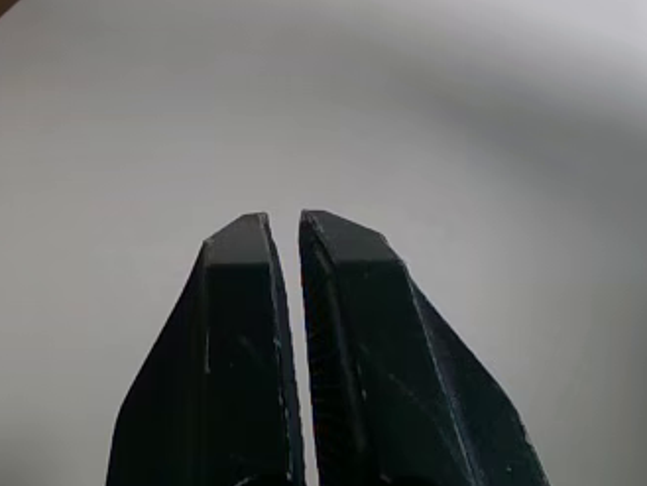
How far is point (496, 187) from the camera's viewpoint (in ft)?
0.746

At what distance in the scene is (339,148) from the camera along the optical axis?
22.4 centimetres

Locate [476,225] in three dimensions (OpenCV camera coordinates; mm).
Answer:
(40, -5, 214)

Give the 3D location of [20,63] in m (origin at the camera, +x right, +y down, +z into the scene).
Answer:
(-0.092, -0.054, 0.223)

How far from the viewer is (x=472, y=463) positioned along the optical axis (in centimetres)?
6.6

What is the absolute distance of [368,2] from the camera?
0.935ft

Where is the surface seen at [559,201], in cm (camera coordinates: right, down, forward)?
(6.6, -1.2, 23.0)

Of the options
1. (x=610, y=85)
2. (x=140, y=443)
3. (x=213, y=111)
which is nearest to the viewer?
(x=140, y=443)

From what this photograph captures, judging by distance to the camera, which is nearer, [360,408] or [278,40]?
[360,408]

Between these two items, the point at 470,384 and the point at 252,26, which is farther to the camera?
the point at 252,26

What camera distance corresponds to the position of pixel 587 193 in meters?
0.234

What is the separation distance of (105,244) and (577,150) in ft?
0.486

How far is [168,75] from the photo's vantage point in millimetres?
232

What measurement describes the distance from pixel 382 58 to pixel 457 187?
62 millimetres

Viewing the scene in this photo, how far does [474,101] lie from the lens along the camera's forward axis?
255mm

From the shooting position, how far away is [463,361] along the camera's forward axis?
0.075m

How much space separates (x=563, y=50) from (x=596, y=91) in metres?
0.024

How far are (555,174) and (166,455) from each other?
19.5cm

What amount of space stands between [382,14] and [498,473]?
238 millimetres

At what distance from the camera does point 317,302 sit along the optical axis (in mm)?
84

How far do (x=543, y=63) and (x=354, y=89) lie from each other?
7.7cm

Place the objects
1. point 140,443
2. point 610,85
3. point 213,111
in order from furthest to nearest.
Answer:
point 610,85, point 213,111, point 140,443

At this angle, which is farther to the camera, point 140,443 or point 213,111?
point 213,111
